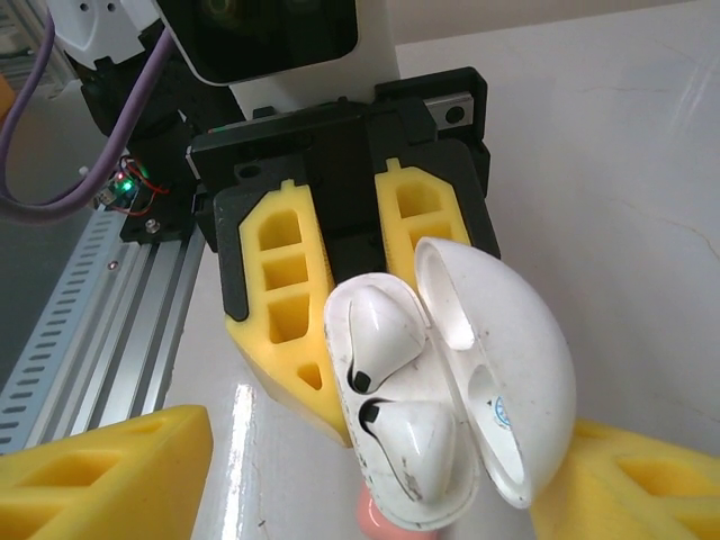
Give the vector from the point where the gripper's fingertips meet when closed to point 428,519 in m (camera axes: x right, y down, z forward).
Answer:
(0.011, 0.009, -0.019)

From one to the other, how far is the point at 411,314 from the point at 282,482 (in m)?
0.223

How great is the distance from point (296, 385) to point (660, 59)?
2.005 ft

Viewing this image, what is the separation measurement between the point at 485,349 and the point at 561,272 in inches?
11.67

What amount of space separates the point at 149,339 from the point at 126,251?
11.1 cm

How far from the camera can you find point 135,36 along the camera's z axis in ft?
1.126

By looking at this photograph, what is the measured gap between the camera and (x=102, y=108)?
37.2 centimetres

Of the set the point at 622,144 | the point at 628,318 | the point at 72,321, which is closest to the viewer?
the point at 628,318

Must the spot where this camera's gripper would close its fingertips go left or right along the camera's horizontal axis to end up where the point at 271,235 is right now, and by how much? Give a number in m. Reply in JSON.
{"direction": "left", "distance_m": 0.024}

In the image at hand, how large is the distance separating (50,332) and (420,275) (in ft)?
1.271

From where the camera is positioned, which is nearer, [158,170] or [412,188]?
[412,188]

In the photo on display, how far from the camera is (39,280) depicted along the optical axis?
1.335 feet

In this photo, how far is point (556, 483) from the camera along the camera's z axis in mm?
77

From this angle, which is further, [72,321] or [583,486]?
[72,321]

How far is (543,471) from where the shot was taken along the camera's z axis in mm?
68

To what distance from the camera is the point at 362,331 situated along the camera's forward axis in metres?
0.081

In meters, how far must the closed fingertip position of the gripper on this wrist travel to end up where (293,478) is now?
0.199

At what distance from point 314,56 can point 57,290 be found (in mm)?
388

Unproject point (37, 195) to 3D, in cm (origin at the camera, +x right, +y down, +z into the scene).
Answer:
(-36.1, -8.3, 49.4)

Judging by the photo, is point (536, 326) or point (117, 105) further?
point (117, 105)

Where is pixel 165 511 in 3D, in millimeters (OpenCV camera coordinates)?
(-33, 42, 75)

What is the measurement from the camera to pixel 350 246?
0.156m

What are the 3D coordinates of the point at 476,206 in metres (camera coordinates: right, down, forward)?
(0.030, -0.015, 0.110)

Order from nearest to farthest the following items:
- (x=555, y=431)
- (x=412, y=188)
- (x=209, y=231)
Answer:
(x=555, y=431), (x=412, y=188), (x=209, y=231)

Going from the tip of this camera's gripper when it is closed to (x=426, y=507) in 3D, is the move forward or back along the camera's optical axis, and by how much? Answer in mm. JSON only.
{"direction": "back", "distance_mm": 18}

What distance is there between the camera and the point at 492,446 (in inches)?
2.85

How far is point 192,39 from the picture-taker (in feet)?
0.341
